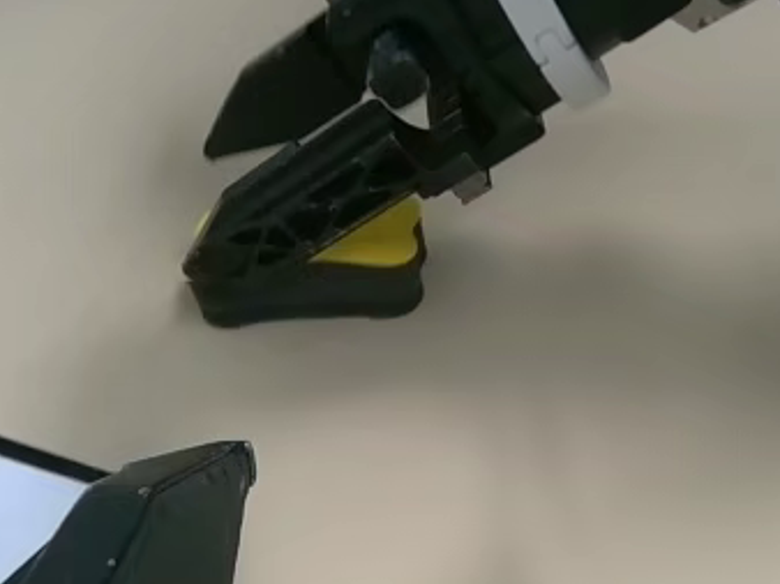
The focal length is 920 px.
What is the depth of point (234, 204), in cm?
24.3
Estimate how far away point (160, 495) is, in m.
0.077
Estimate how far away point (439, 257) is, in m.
0.287
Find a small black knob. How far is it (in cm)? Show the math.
Position in the image: (395, 70)
Opposite edges: (372, 50), (419, 97)
Size in the image = √((419 - 372)² + (97 - 50)²) = 66 px
Physical size ≈ 1.6 cm
Distance = focal length × physical size / size in the image = 920 × 1.6 / 66 = 22.3 cm
